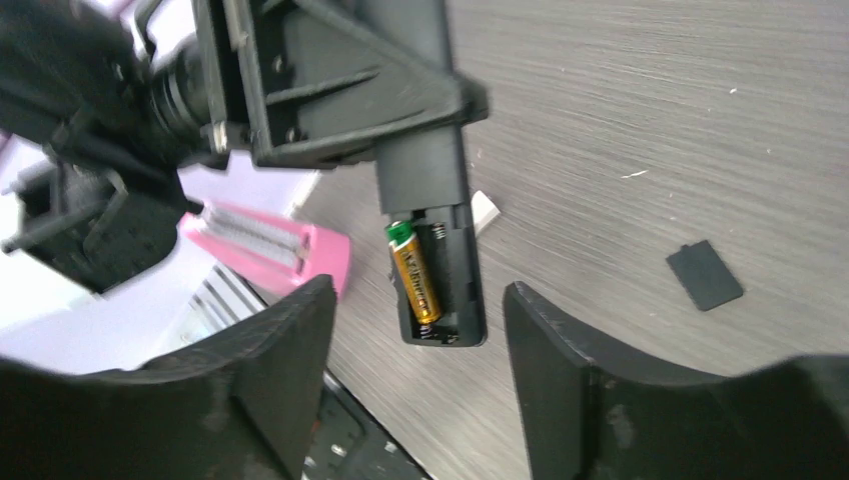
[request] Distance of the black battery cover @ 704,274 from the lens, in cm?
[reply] 38.1 cm
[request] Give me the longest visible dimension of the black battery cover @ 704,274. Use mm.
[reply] 60 mm
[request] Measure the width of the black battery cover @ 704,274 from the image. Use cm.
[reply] 4.0 cm
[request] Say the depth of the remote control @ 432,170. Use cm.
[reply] 16.4 cm
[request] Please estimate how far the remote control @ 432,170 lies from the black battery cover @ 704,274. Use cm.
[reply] 33.2 cm
